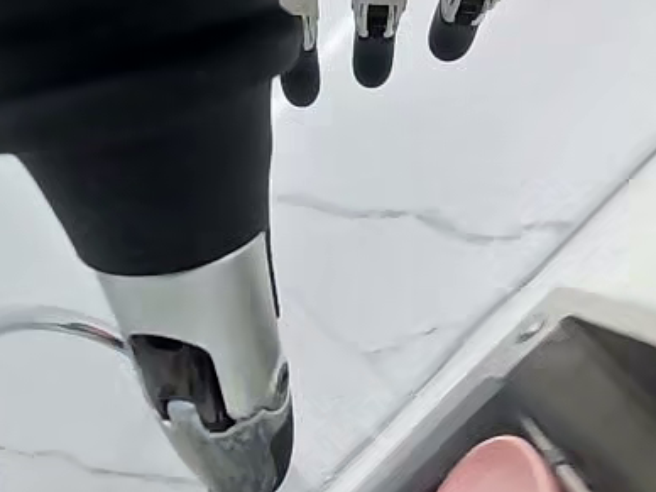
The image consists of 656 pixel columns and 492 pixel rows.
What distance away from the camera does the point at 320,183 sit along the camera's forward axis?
53.5 centimetres

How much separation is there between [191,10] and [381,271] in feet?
1.689

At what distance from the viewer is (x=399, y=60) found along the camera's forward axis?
53.2 cm

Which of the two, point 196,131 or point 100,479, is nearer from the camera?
point 196,131

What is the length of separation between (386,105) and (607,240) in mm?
261

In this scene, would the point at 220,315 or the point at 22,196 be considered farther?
the point at 22,196

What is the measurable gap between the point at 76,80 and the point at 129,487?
0.552 metres

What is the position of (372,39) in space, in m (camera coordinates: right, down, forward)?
(0.015, -0.072, 0.187)

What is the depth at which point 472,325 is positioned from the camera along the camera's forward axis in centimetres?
53.4

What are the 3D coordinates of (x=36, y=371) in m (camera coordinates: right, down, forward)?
(-0.274, 0.118, 0.455)

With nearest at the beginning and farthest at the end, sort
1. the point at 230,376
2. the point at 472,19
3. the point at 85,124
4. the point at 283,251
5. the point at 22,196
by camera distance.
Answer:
the point at 85,124 → the point at 230,376 → the point at 472,19 → the point at 22,196 → the point at 283,251

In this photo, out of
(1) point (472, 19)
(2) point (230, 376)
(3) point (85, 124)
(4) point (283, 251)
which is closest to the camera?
(3) point (85, 124)

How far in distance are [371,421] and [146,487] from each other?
0.240 metres

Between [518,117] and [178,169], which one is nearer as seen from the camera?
[178,169]

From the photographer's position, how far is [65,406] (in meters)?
0.467

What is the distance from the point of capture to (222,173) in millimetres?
51

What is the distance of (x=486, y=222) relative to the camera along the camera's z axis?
1.821ft

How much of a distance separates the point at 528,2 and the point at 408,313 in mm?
336

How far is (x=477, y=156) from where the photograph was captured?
560mm

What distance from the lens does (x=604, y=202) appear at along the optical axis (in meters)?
0.552

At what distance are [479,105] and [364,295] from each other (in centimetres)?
22.9

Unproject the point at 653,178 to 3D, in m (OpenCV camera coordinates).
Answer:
(0.329, -0.067, 0.552)

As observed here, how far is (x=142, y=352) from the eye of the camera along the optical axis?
2.51 inches
